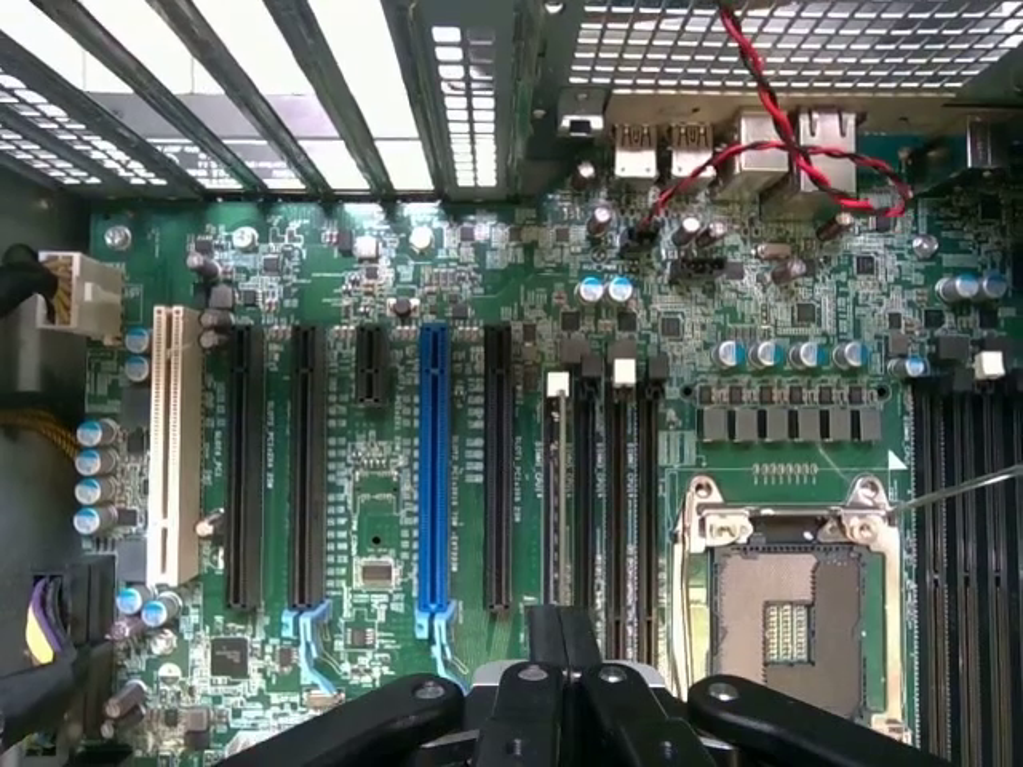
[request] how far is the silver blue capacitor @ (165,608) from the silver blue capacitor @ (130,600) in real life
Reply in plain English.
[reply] 1.1 centimetres
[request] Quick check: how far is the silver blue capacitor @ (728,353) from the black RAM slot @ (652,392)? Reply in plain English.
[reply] roughly 2.9 centimetres
